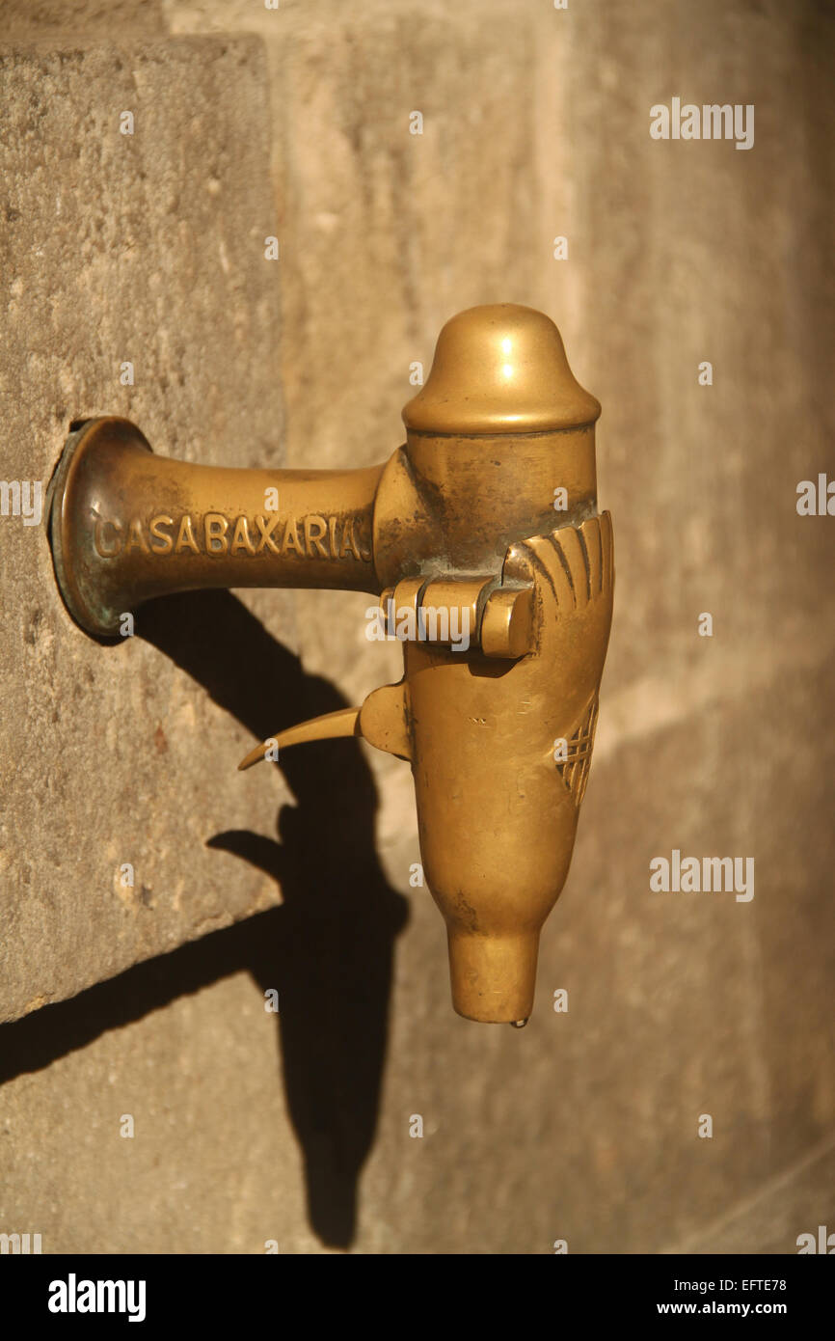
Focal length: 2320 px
For this image, determine the depth of the domed cap. Measure in mm. 521
